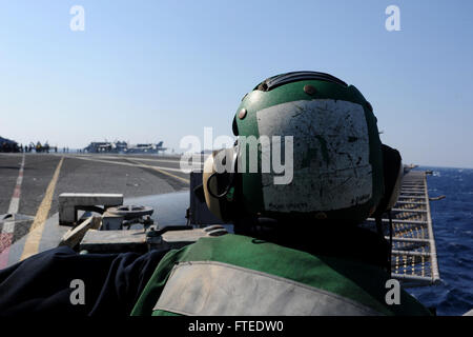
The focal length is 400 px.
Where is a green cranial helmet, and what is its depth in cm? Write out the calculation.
Pixel: (308, 150)
Edges: (245, 95), (373, 211)
Size in pixels = √((373 − 245)² + (211 − 95)²) = 173 px
True size ≈ 26.1 cm
Depth = focal length × true size ÷ size in pixels = 400 × 26.1 ÷ 173 = 60.3 cm
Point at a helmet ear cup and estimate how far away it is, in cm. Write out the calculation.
Pixel: (222, 184)
Edges: (221, 150), (224, 221)
Size in pixels = √((224 − 221)² + (221 − 150)²) = 71 px
True size ≈ 12.0 cm
Depth = focal length × true size ÷ size in pixels = 400 × 12.0 ÷ 71 = 67.6 cm
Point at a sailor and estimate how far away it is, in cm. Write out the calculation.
Pixel: (292, 215)
Edges: (229, 314), (362, 95)
Size in pixels = √((362 − 229)² + (314 − 95)²) = 256 px
True size ≈ 37.5 cm
Depth = focal length × true size ÷ size in pixels = 400 × 37.5 ÷ 256 = 58.6 cm
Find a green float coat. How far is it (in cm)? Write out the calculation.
Pixel: (285, 268)
Edges: (161, 261), (428, 312)
Size in pixels = √((428 − 161)² + (312 − 261)²) = 272 px
True size ≈ 34.7 cm
Depth = focal length × true size ÷ size in pixels = 400 × 34.7 ÷ 272 = 51.0 cm
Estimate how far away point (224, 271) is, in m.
0.522
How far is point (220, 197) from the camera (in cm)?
66.7
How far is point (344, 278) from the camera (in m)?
0.498
